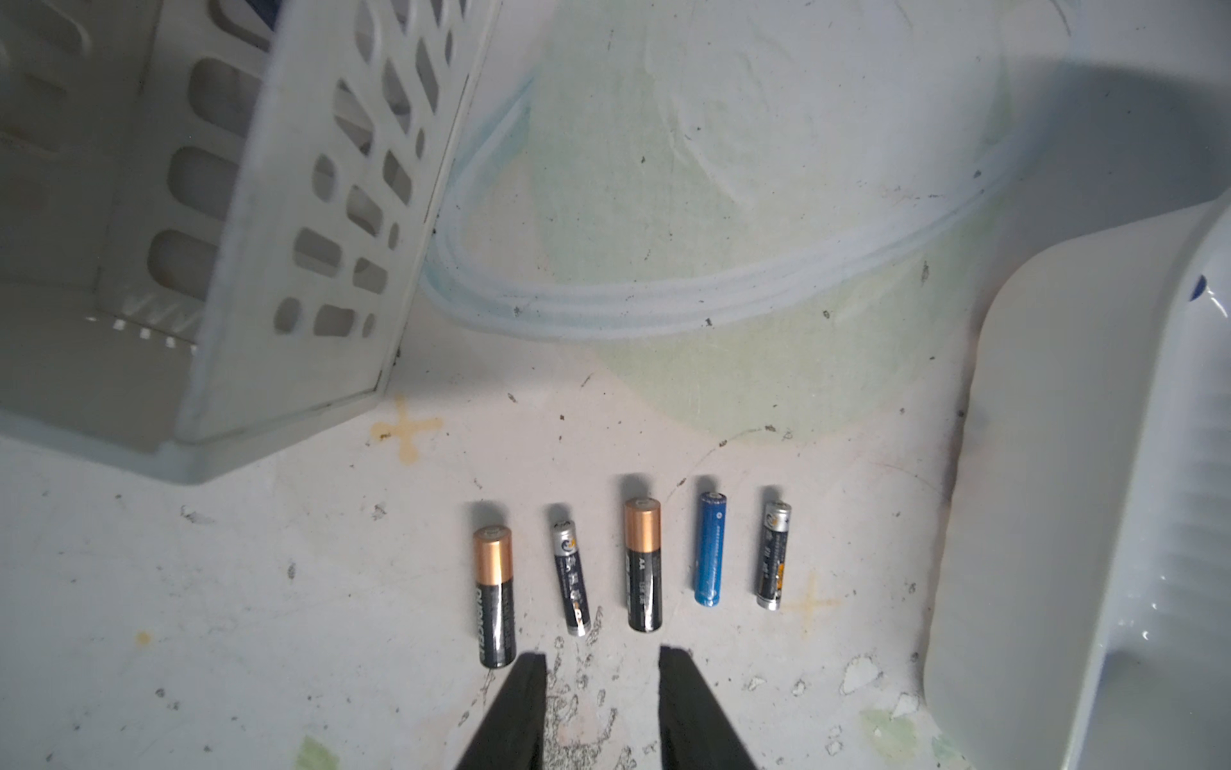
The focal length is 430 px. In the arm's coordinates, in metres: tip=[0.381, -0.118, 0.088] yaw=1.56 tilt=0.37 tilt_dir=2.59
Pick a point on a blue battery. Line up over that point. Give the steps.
Blue battery: pixel (711, 501)
Spot straight below the gripper: (568, 513)
Gap right in the image ≈ 0.056 m
Gap up in the image ≈ 0.003 m
Image right, in the arm's axes = (cos(yaw), sin(yaw)) = (cos(1.56), sin(1.56)) = (0.011, 1.000)
Image up, in the arm's axes = (-sin(yaw), cos(yaw)) = (-1.000, 0.011)
Move = gap right × image right + gap up × image up = 0.056 × (0.011, 1.000) + 0.003 × (-1.000, 0.011) = (-0.002, 0.056) m
Goal = tip + move = (0.381, -0.118) + (-0.002, 0.056) = (0.379, -0.062) m
Length of the move = √((-0.002)² + 0.056²) = 0.056 m
Already lined up (within 0.02 m)? 0.056 ≥ 0.02, so no
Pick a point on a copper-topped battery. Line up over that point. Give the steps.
Copper-topped battery: pixel (643, 511)
Spot straight below the gripper: (568, 513)
Gap right in the image ≈ 0.027 m
Gap up in the image ≈ 0.002 m
Image right, in the arm's axes = (cos(yaw), sin(yaw)) = (cos(1.56), sin(1.56)) = (0.011, 1.000)
Image up, in the arm's axes = (-sin(yaw), cos(yaw)) = (-1.000, 0.011)
Move = gap right × image right + gap up × image up = 0.027 × (0.011, 1.000) + 0.002 × (-1.000, 0.011) = (-0.002, 0.027) m
Goal = tip + move = (0.381, -0.118) + (-0.002, 0.027) = (0.379, -0.091) m
Length of the move = √((-0.002)² + 0.027²) = 0.027 m
Already lined up (within 0.02 m)? 0.027 ≥ 0.02, so no
